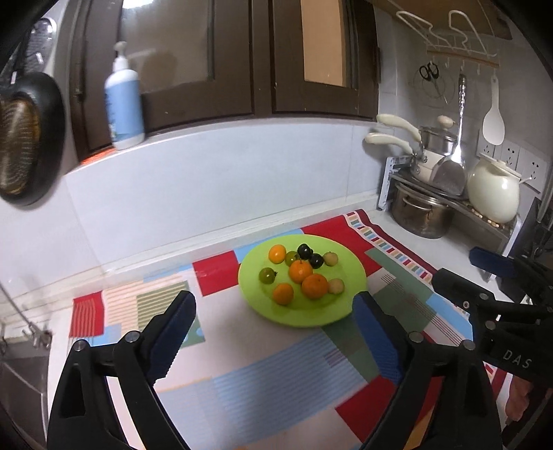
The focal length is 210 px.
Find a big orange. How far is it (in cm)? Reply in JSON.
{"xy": [300, 269], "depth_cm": 33.4}
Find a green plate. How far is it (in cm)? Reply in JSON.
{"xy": [304, 311], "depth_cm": 29.4}
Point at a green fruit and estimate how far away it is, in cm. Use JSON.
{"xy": [268, 275], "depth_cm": 33.7}
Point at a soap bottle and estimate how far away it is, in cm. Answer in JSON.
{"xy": [123, 107], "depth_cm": 21.2}
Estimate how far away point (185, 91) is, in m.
0.291
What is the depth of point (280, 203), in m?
0.430
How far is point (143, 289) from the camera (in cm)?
32.5
